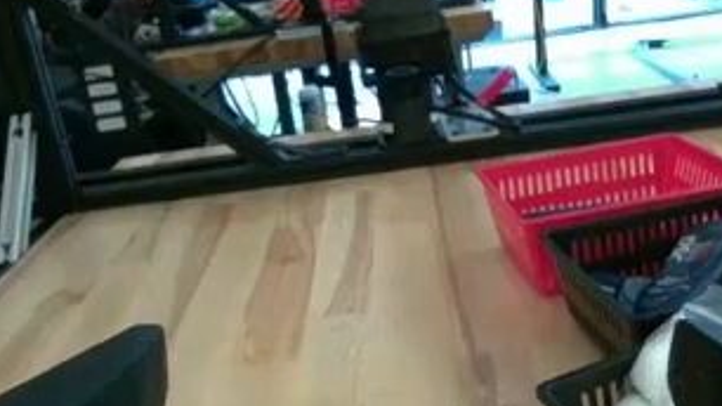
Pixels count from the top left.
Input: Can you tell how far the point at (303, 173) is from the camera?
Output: 77.0 cm.
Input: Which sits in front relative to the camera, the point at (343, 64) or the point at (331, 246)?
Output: The point at (331, 246) is closer.
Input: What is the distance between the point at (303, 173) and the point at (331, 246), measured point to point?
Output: approx 17.3 cm
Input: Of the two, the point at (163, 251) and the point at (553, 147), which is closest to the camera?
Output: The point at (163, 251) is nearer the lens.
